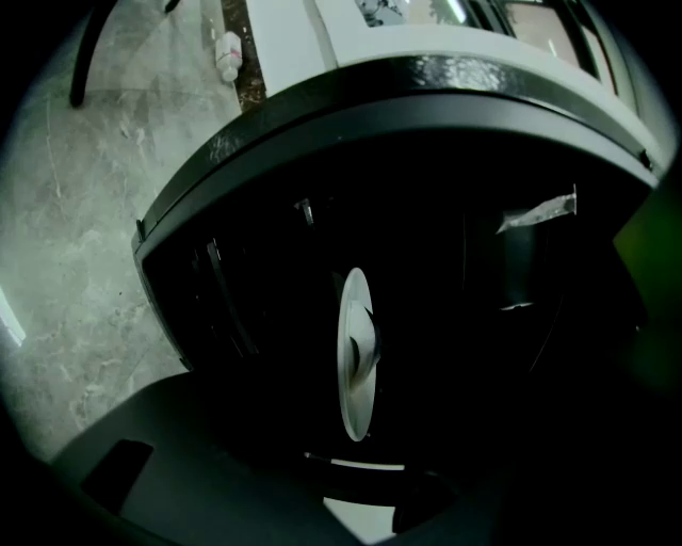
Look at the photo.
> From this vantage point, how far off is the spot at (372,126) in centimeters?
3.8
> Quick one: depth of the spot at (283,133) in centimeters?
4.3
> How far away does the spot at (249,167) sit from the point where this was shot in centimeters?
4.9
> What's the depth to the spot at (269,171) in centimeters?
4.9
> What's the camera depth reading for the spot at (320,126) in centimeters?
4.0
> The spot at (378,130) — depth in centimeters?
3.8
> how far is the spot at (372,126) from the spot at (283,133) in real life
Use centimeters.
2.9
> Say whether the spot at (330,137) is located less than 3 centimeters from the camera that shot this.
no
